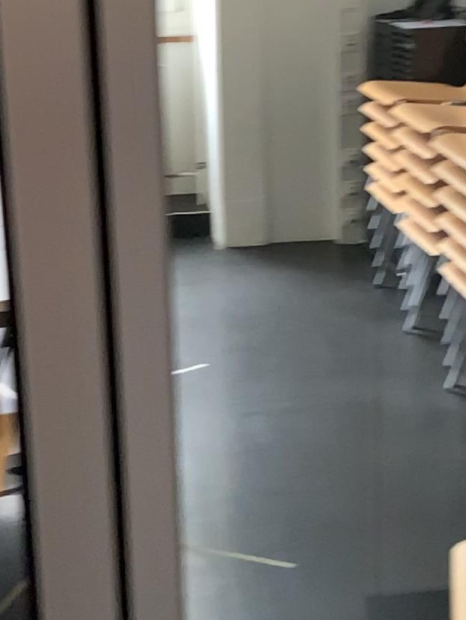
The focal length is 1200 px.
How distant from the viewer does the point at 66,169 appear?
0.71 meters

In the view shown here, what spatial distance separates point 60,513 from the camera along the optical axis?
2.57ft

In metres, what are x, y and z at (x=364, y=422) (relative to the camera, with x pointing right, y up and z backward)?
(0.29, -0.25, -2.68)

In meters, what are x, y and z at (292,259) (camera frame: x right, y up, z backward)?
(0.12, 0.10, -2.45)

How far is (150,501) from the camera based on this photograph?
79cm

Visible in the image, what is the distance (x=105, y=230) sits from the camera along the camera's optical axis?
2.38 feet

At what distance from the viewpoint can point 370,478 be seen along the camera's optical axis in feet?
9.25

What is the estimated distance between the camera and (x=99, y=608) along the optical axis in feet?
2.67

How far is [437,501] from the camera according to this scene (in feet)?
9.42

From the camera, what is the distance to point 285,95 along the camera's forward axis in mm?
2365

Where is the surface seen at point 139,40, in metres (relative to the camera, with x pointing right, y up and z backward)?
(-0.06, 0.16, -0.69)

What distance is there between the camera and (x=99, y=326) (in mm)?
745
